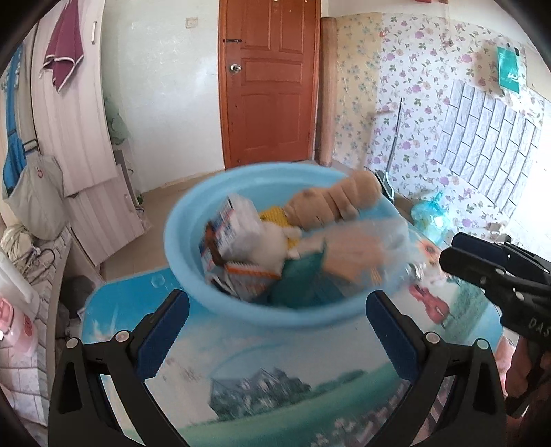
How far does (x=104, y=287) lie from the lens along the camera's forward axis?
0.223 metres

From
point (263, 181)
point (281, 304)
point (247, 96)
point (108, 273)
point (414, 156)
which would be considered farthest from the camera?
point (247, 96)

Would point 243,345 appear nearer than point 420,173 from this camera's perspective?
Yes

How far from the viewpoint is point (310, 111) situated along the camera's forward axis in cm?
166.7

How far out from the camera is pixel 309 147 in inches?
75.01

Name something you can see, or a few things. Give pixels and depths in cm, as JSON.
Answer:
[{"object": "tan plush toy", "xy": [331, 203], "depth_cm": 22.1}, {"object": "teal packet", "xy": [303, 279], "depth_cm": 15.5}, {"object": "light blue basin", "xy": [214, 296], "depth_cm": 13.2}, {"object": "orange door", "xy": [269, 83], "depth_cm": 132.3}, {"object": "white plush", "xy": [272, 244], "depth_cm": 17.6}, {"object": "picture-printed table", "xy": [276, 385], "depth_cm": 15.3}]

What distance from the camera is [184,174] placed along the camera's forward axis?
1.422 meters

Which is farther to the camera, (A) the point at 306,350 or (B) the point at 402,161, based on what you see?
(B) the point at 402,161

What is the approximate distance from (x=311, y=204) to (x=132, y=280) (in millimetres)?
259

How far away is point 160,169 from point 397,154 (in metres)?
1.682

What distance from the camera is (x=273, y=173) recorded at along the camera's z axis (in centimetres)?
29.5

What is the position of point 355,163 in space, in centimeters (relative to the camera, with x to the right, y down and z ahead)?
(66.5, -55.8, 164.4)

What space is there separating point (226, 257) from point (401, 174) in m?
1.524

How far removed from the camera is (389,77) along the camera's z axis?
1.022 metres

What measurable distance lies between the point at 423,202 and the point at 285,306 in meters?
1.352

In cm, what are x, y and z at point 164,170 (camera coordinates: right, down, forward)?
(-79.5, -42.0, 131.4)

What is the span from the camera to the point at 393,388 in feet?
0.451

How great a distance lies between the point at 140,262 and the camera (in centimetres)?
92.5
